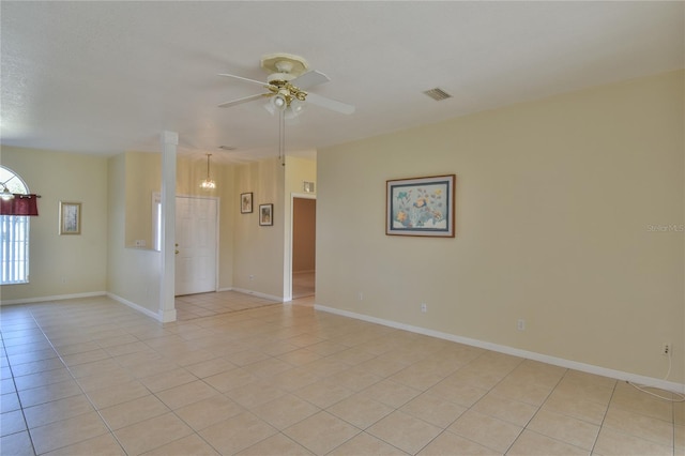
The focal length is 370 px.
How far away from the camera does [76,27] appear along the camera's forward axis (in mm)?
2422

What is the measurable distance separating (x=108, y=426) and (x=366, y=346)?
2.52m

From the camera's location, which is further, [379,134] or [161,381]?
[379,134]

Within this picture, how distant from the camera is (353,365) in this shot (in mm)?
3596

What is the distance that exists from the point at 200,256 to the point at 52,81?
4.52 metres

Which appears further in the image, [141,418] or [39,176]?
[39,176]

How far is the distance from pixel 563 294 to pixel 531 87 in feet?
6.59

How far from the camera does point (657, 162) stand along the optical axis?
313cm

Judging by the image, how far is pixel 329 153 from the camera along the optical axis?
5.87 meters

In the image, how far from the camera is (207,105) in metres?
3.95

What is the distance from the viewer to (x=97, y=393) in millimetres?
2947

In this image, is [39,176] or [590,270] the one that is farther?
[39,176]

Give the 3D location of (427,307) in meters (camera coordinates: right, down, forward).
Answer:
(1.07, 1.00, 4.61)

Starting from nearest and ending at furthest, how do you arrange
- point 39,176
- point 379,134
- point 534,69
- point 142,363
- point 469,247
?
1. point 534,69
2. point 142,363
3. point 469,247
4. point 379,134
5. point 39,176

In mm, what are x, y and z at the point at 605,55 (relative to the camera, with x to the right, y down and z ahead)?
(2002, -1317, 2803)

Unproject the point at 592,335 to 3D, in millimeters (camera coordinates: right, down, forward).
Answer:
(2328, 1002, 3426)

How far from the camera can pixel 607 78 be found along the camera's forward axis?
3238 mm

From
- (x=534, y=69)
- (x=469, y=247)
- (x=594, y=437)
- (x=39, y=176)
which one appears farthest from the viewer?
(x=39, y=176)

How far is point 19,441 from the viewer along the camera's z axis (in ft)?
7.50

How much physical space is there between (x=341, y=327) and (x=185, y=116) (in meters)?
3.30

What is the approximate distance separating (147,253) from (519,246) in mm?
5162

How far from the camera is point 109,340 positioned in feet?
14.0

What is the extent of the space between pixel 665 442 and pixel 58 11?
15.2 feet
